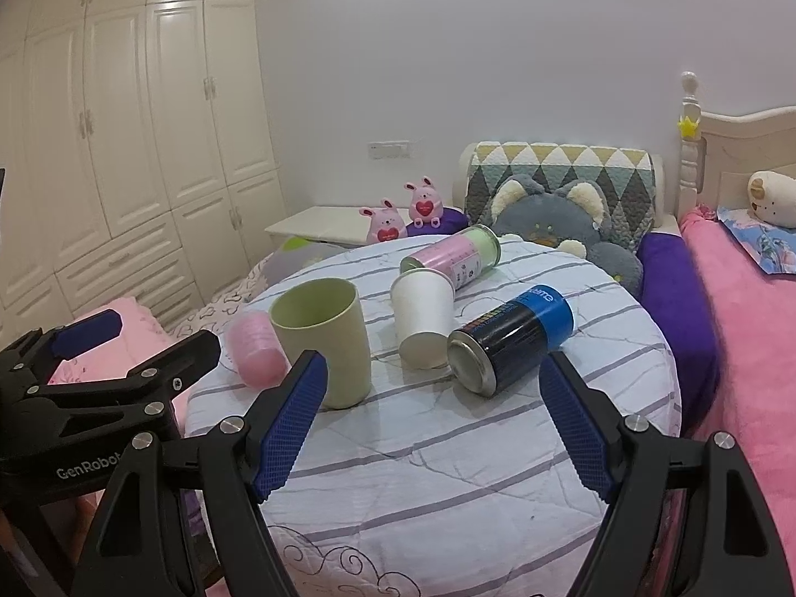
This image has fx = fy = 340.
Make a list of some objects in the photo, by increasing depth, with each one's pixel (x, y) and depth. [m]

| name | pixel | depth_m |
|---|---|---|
| black and blue can | [496, 348] | 0.257 |
| pink cup | [253, 345] | 0.293 |
| white paper cup | [422, 299] | 0.330 |
| pink and green can | [463, 256] | 0.425 |
| yellow star ornament | [688, 128] | 0.798 |
| pink pig figurine | [387, 224] | 0.884 |
| gray plush toy | [573, 218] | 0.904 |
| pink pig figurine | [426, 204] | 1.067 |

